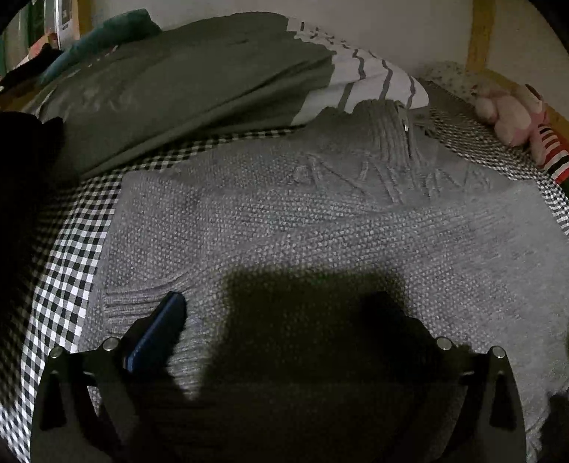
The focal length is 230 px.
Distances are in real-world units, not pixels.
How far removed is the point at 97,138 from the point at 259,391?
0.308 metres

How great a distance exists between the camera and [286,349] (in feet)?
0.310

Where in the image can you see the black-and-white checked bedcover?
[66,270]

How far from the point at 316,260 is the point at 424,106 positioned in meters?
0.372

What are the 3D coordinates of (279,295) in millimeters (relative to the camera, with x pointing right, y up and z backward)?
(-3, -31, -108)

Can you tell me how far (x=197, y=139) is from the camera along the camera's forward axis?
0.251 metres

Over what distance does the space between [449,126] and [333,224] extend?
434 millimetres

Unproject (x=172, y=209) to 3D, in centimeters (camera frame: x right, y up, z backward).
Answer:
(-7.1, 1.4, -13.4)

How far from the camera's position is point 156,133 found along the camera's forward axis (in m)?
0.217

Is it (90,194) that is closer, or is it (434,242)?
(434,242)

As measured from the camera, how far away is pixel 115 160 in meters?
0.217

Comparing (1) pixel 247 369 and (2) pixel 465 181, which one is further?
(2) pixel 465 181

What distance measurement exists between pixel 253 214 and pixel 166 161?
163 mm

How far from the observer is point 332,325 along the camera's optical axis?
0.102m

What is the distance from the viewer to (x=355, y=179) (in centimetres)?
16.1

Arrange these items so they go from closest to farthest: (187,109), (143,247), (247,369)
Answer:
(247,369) → (143,247) → (187,109)

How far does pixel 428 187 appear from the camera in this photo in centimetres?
16.3

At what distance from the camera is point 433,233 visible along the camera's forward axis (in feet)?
0.429
